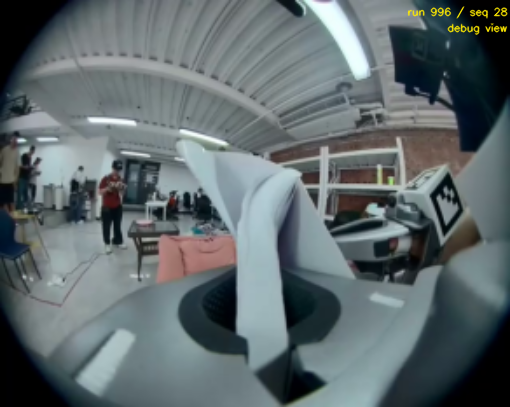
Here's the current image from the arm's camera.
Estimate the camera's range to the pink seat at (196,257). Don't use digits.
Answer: Sixty-five centimetres
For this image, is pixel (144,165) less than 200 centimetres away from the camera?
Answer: No
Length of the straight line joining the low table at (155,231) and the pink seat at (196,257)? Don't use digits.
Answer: Ninety-three centimetres
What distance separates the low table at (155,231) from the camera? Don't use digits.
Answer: One hundred fifteen centimetres
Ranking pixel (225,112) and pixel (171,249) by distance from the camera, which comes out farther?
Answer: Pixel (225,112)
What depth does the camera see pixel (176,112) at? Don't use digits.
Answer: Two hundred one centimetres
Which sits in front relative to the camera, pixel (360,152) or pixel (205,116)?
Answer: Pixel (360,152)
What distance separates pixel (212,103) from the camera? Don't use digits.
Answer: One hundred eighty-six centimetres
